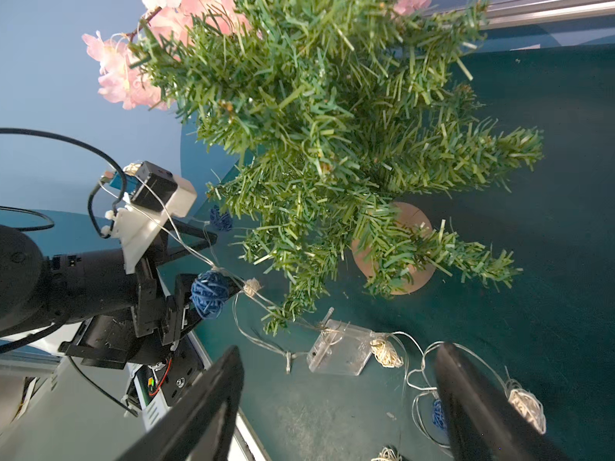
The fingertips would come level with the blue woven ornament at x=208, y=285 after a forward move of 6 inches.
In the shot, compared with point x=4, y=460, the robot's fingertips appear higher.
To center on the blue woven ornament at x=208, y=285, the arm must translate left.
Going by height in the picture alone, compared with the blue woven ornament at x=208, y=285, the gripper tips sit lower.
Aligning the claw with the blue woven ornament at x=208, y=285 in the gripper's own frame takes 5 inches to the left and 4 inches down.
